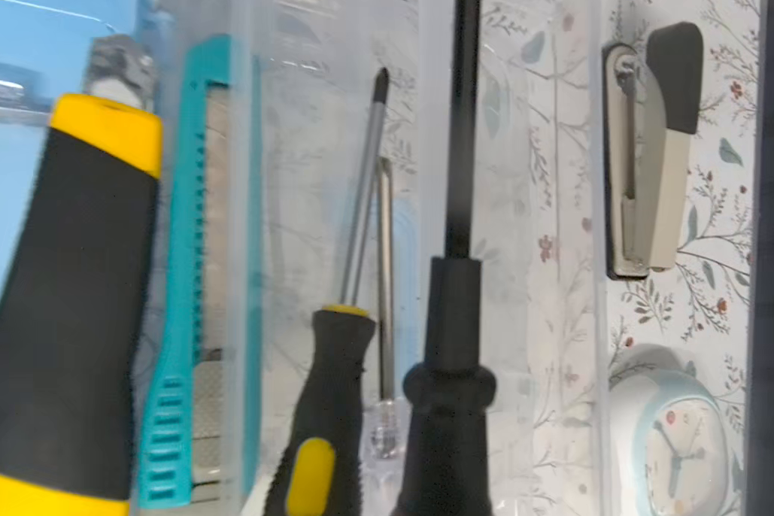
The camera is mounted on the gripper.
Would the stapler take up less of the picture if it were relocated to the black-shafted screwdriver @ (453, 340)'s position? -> no
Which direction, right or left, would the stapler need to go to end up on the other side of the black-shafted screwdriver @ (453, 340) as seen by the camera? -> left
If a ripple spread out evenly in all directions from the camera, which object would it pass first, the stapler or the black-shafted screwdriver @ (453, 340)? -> the black-shafted screwdriver
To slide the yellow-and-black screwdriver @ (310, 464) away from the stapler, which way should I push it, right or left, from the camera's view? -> left
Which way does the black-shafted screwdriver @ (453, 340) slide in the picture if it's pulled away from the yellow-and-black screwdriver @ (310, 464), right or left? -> right
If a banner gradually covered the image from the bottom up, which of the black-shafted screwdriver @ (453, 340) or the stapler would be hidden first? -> the black-shafted screwdriver
